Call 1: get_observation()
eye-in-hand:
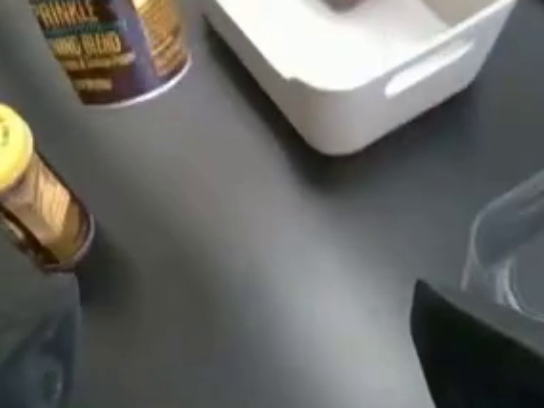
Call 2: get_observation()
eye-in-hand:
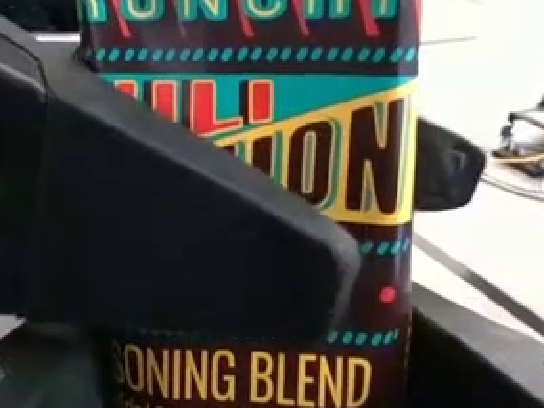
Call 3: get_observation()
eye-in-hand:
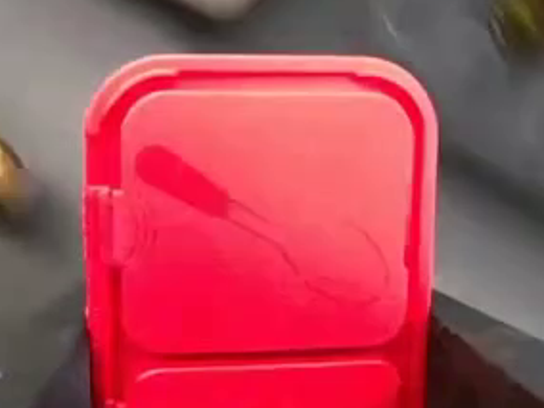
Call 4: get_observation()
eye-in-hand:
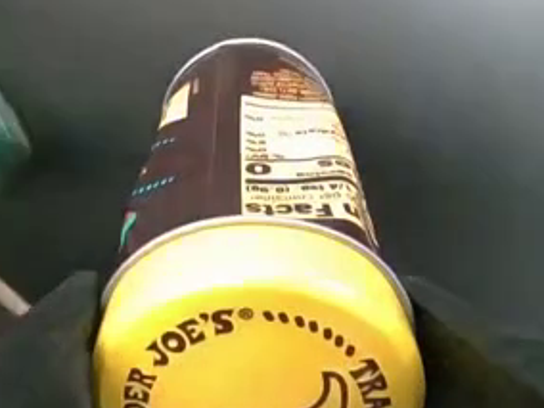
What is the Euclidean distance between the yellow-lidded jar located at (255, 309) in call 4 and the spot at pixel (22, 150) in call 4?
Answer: They're about 10 inches apart.
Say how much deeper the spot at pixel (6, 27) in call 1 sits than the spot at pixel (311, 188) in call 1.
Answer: The spot at pixel (6, 27) in call 1 sits 3 inches further back.
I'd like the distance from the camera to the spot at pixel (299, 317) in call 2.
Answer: The camera is 3 inches from the spot at pixel (299, 317) in call 2.
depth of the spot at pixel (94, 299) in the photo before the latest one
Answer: 3 inches or so.
